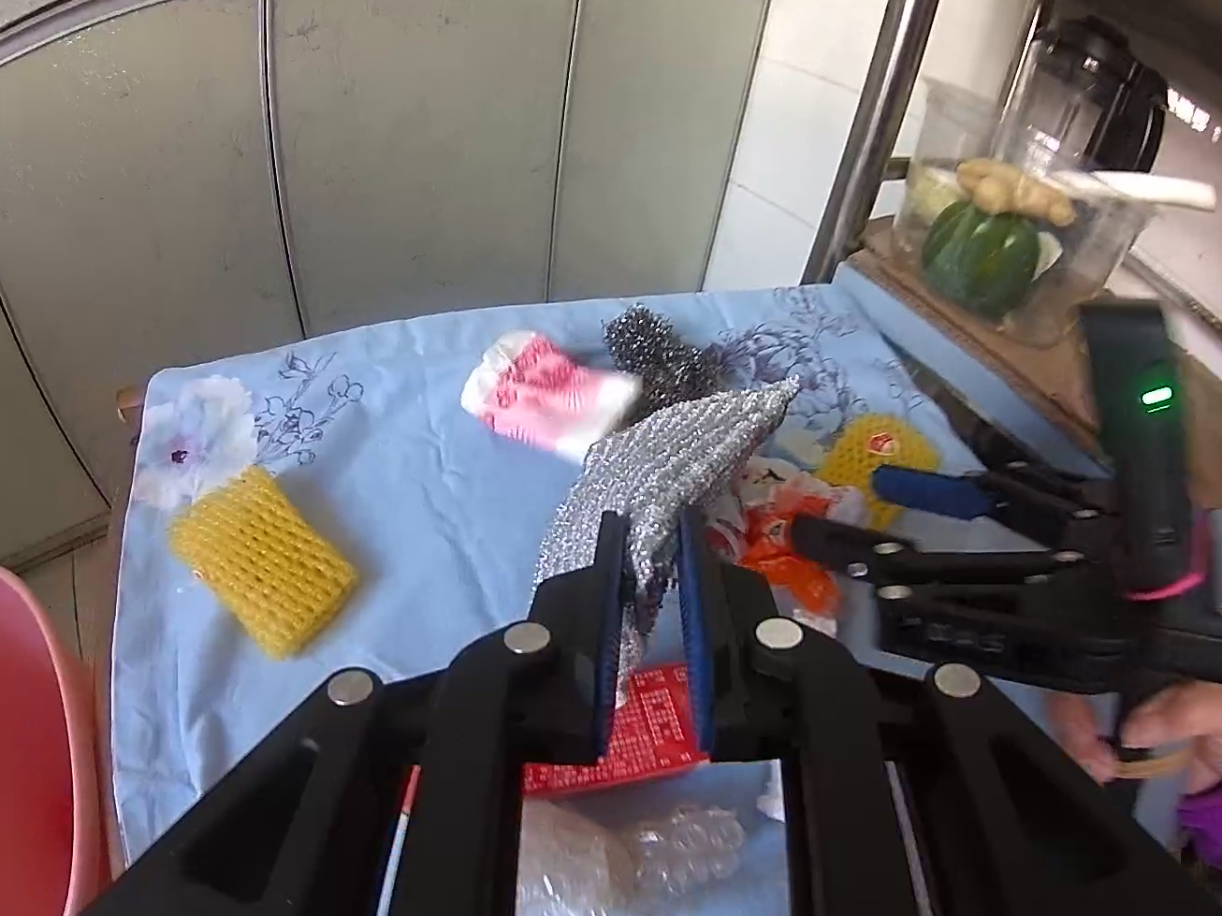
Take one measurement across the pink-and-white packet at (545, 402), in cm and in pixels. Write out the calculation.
Physical size ~ 5.0 cm
Endpoints: (526, 444), (567, 354)
Size in pixels = sqrt((567 - 526)**2 + (444 - 354)**2) = 99 px
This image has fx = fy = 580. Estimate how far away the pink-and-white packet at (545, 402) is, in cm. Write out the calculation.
Distance from the camera = focal length * physical size / size in pixels = 580 * 5.0 / 99 = 29.3 cm
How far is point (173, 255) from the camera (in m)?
0.476
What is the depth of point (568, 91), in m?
0.715
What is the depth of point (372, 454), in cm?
26.3
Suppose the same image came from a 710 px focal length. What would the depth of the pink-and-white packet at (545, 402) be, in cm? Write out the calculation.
Distance from the camera = focal length * physical size / size in pixels = 710 * 5.0 / 99 = 35.9 cm
